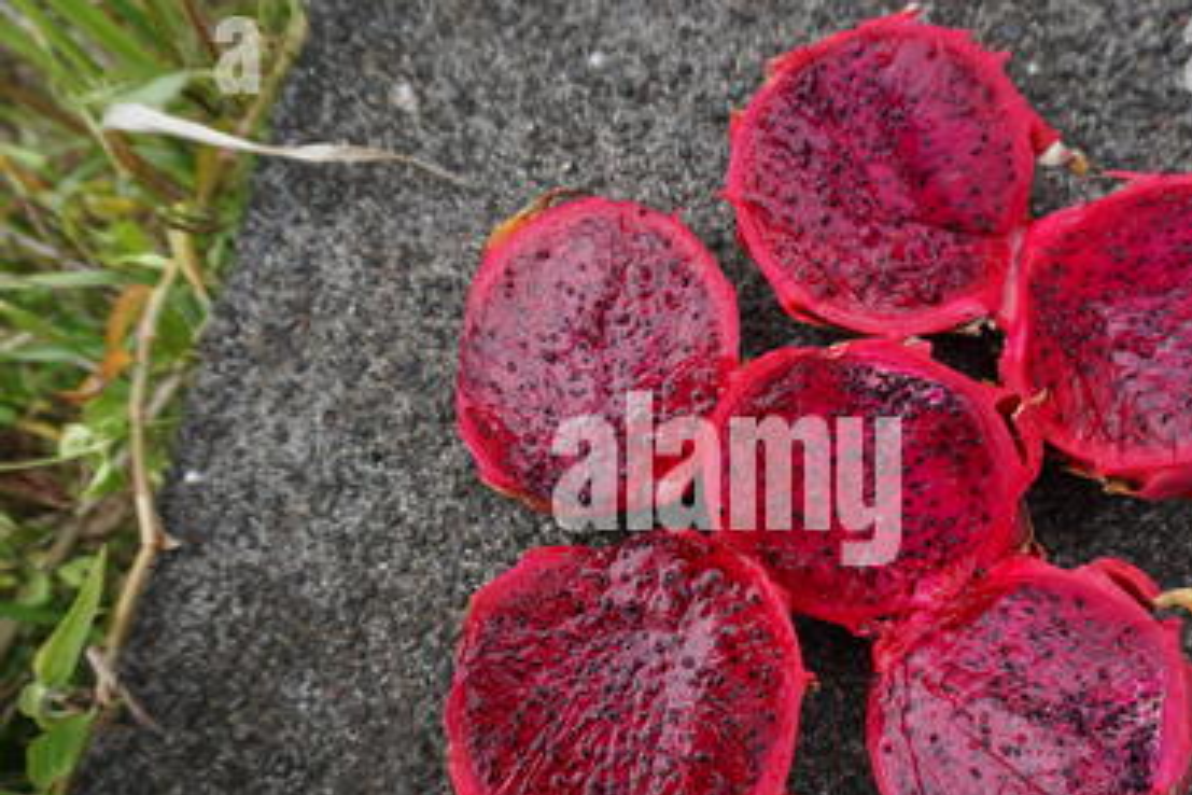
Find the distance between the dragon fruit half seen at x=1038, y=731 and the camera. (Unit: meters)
approx. 0.413 m
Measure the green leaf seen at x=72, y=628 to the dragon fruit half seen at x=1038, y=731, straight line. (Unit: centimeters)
approx. 22.9 cm
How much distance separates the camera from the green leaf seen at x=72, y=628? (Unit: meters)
approx. 0.443 m
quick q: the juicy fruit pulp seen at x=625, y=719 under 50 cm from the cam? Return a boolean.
true
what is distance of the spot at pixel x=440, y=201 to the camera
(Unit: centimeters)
approx. 47.6 cm
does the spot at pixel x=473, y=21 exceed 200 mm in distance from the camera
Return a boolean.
true
